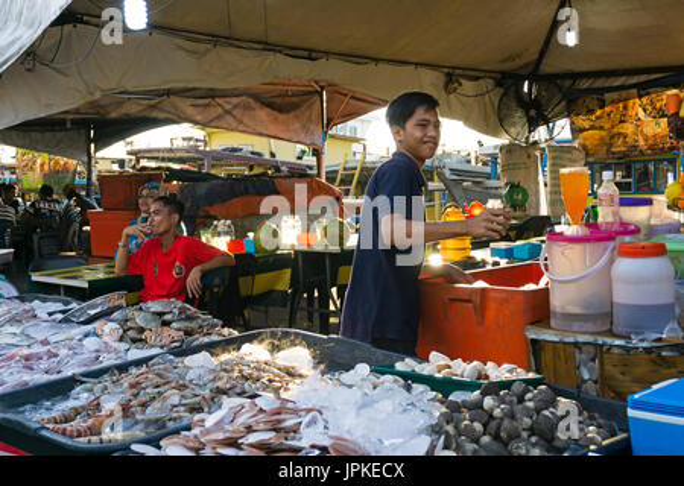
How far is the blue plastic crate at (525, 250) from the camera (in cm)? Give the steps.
Edge pixels: (512, 251), (541, 251)
Physical size ≈ 17.1 cm
Size in the image = 541 − 512 = 29 px
Focal length ≈ 600 px
Depth = focal length × physical size ÷ size in the image = 600 × 17.1 ÷ 29 = 353.8 cm
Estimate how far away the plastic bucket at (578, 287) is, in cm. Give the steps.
Edge pixels: (583, 228), (583, 332)
Physical size ≈ 34.1 cm
Size in the image = 332 − 228 = 104 px
Depth = focal length × physical size ÷ size in the image = 600 × 34.1 ÷ 104 = 196.7 cm
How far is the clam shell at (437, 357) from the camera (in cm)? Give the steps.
Edge pixels: (428, 356), (450, 359)
Physical size ≈ 7.1 cm
Size in the image = √((450 − 428)² + (359 − 356)²) = 22 px
Depth = focal length × physical size ÷ size in the image = 600 × 7.1 ÷ 22 = 193.6 cm
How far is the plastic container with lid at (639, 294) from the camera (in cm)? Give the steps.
Edge pixels: (644, 241), (645, 337)
Physical size ≈ 29.1 cm
Size in the image = √((645 − 644)² + (337 − 241)²) = 96 px
Depth = focal length × physical size ÷ size in the image = 600 × 29.1 ÷ 96 = 181.9 cm
